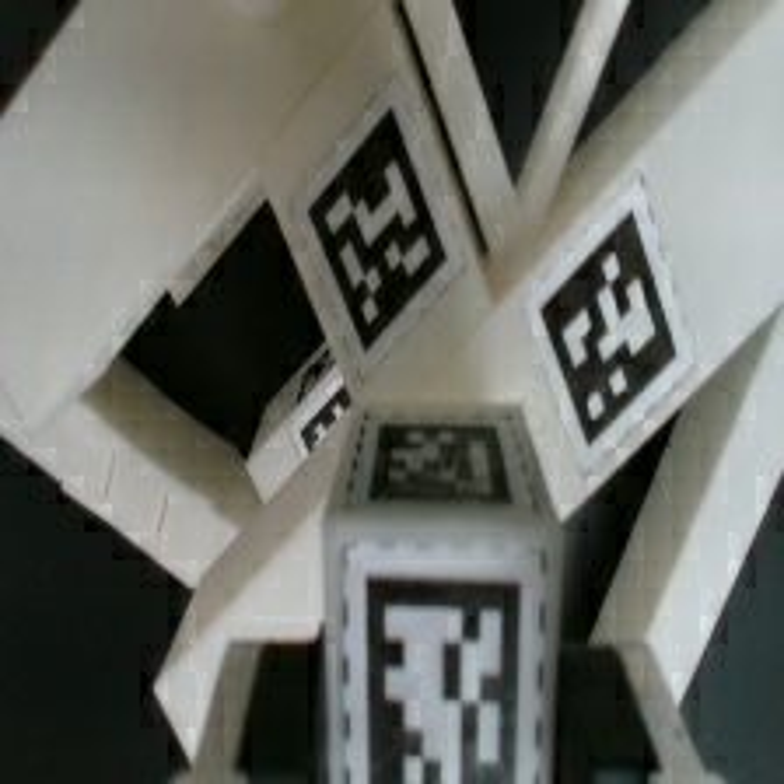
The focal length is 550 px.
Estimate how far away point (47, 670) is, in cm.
24.6
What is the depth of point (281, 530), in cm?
13.0
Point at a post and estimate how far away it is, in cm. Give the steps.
Location: (439, 579)
Opposite edges: (327, 598), (558, 598)
Apparent span = 558 - 327 = 231 px
True span ~ 3.0 cm
Distance from the camera = focal length * true span / apparent span = 550 * 3.0 / 231 = 7.1 cm
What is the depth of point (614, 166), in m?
0.11
